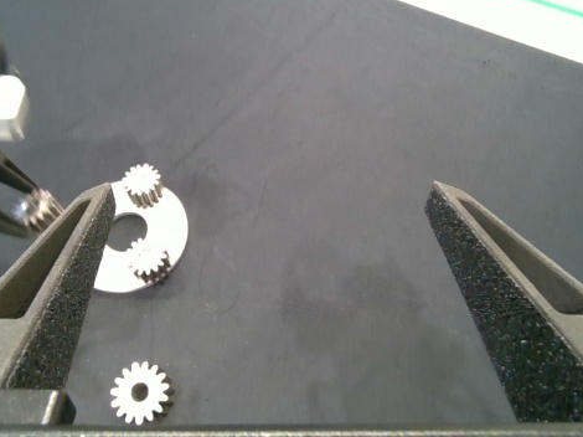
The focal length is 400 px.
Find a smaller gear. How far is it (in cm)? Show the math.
Position in the image: (142, 181)
Edge pixels: (133, 166), (154, 203)
Apparent size = √((154 − 133)² + (203 − 166)²) = 43 px
Real size ≈ 4.6 cm
Distance = focal length × real size ÷ apparent size = 400 × 4.6 ÷ 43 = 42.8 cm
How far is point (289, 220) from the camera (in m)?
0.452
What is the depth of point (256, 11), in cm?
63.3
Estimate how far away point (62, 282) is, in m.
0.086
